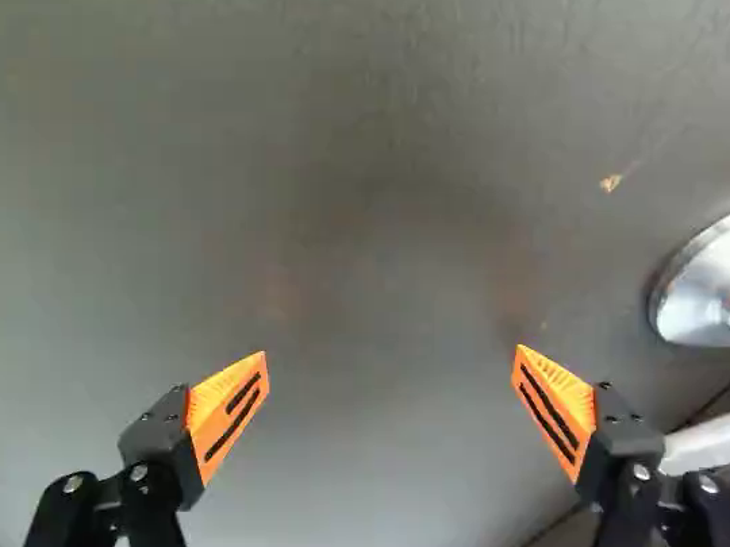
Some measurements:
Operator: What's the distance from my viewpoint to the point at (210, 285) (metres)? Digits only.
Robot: 0.168
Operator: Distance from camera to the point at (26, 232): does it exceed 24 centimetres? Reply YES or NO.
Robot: NO
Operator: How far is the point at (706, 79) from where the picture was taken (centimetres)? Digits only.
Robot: 10.3
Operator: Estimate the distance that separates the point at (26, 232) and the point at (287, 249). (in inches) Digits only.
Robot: 4.9
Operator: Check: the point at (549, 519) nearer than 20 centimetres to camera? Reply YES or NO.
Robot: NO
